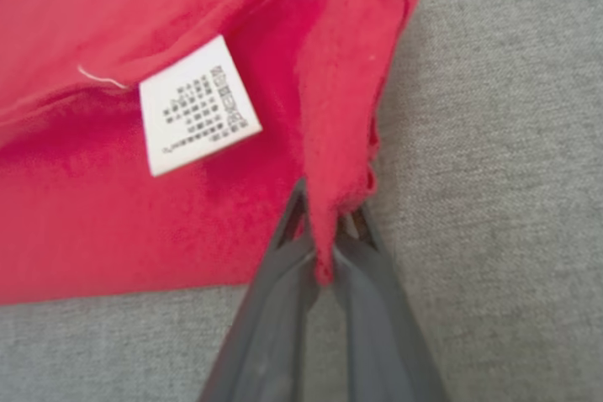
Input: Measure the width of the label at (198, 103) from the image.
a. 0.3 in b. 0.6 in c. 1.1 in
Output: c
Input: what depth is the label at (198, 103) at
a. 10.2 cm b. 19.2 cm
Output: a
